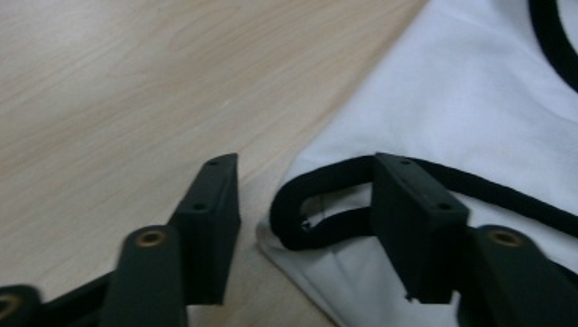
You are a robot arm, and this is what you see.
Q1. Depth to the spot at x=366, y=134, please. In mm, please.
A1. Around 125 mm.

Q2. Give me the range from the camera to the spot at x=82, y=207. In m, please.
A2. It's 0.108 m away.

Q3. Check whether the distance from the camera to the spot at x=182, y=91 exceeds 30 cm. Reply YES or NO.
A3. NO

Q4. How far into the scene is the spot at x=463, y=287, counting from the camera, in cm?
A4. Around 6.7 cm.

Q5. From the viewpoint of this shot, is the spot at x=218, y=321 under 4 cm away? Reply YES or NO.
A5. NO

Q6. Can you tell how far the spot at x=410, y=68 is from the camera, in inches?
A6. Depth: 5.5 in.

